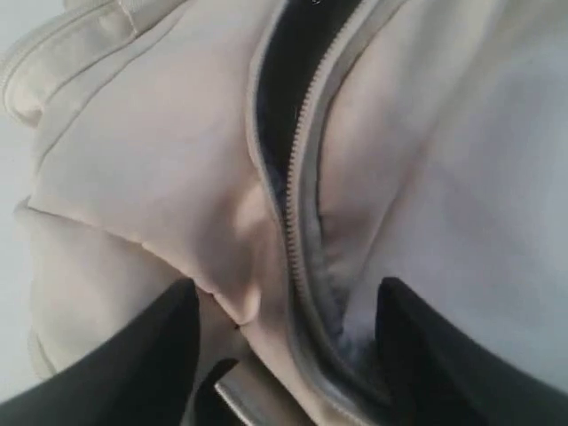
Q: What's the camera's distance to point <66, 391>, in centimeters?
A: 6.8 cm
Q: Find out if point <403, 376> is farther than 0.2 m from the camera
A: no
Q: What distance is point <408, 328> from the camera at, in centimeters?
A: 9.8 cm
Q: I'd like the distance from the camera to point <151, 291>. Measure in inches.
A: 5.2 in
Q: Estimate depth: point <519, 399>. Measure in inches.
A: 2.6 in
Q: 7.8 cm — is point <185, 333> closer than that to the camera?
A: no
